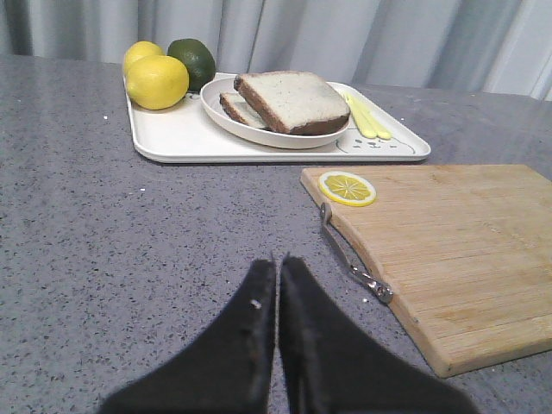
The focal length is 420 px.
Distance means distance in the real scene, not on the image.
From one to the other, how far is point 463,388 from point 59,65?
2.036 feet

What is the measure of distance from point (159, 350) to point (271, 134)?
0.883 ft

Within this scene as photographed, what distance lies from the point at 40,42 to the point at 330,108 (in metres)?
0.445

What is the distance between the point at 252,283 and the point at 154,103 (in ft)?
1.460

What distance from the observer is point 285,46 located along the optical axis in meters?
0.780

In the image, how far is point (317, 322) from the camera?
0.270 feet

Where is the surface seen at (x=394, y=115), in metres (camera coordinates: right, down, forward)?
(0.192, -0.118, 0.690)

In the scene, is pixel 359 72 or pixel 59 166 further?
pixel 359 72

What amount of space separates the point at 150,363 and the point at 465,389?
0.633ft

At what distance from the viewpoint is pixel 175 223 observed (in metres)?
0.354

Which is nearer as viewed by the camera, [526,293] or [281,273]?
[281,273]

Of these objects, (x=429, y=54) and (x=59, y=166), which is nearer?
(x=59, y=166)

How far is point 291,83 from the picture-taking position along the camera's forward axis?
543mm

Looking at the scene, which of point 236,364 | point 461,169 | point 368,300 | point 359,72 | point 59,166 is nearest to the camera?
point 236,364

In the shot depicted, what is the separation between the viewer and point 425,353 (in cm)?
27.7

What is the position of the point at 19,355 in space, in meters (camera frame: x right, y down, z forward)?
(-0.141, 0.092, 0.234)

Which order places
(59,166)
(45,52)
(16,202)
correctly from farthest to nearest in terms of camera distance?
(45,52)
(59,166)
(16,202)

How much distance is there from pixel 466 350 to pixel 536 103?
2.752 feet

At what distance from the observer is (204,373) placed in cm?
6.6

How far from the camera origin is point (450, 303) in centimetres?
30.5

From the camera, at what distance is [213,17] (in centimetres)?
66.6

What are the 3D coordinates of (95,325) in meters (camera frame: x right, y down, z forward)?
(-0.110, 0.084, 0.259)

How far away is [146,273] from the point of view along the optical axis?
30.1 centimetres
